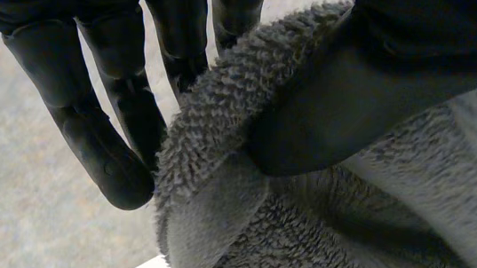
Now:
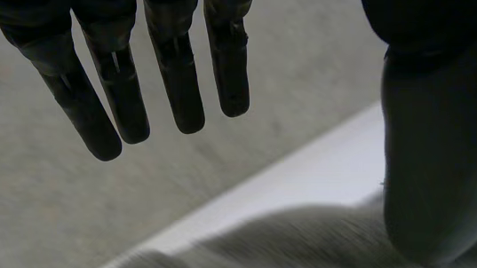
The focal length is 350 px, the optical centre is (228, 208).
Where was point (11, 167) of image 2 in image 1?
[51, 161]
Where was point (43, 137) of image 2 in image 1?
hidden
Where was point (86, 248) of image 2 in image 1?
[121, 246]
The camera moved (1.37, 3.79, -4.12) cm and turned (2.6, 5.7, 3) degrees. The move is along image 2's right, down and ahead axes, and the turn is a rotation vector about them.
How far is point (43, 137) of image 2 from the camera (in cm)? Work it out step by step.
Match in image 1: hidden, so can't triangulate
Estimated depth: about 64.9 cm
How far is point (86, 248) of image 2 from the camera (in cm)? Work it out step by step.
Match in image 1: (121, 246)
Lens distortion: small
Corrected for the turn = (121, 246) rotated by (-2.6, -5.7, -3) degrees = (83, 271)
Disparity in y = 271 - 248 = 23 px
Pixels from centre = 271 - 208 = 63 px
Depth = (focal length * move down - pixels from centre * move ahead) / disparity = (350 * 3.79 - 63 * (-4.12)) / 23 = (1326.5 - (-259.56)) / 23 = 1586.06 / 23 = 69.0 cm
